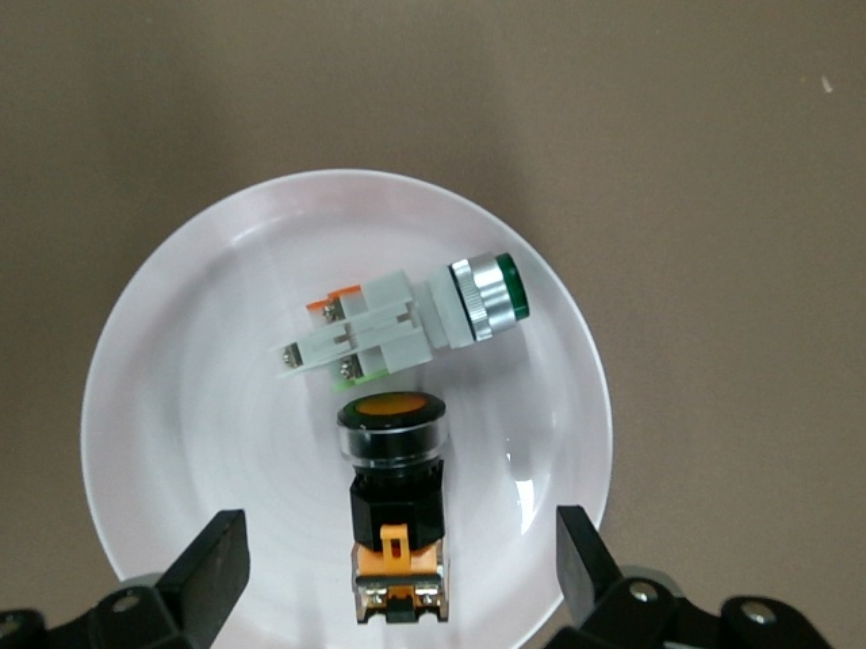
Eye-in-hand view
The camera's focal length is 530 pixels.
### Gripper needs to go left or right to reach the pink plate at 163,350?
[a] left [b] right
a

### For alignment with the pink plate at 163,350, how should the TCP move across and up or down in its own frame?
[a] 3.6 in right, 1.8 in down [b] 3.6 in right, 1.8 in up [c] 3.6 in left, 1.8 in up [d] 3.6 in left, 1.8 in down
c

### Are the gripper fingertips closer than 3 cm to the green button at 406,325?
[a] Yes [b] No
b

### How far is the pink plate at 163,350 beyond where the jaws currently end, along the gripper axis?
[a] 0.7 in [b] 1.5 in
b

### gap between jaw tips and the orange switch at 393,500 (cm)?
1.0 cm

